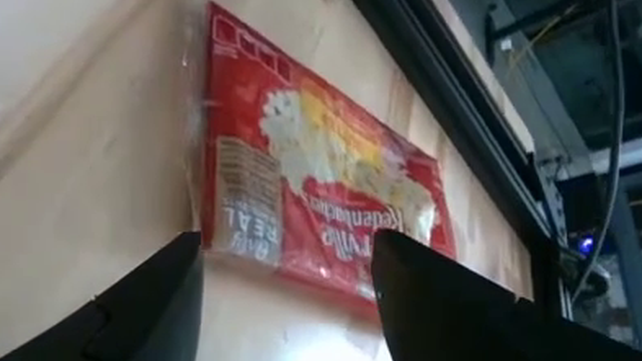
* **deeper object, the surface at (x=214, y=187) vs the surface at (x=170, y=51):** The surface at (x=170, y=51)
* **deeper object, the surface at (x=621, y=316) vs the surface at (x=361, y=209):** The surface at (x=621, y=316)
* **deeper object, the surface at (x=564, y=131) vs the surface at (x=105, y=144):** The surface at (x=564, y=131)
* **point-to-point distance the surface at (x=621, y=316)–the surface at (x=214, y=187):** 3.440 m
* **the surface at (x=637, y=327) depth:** 2.853 m
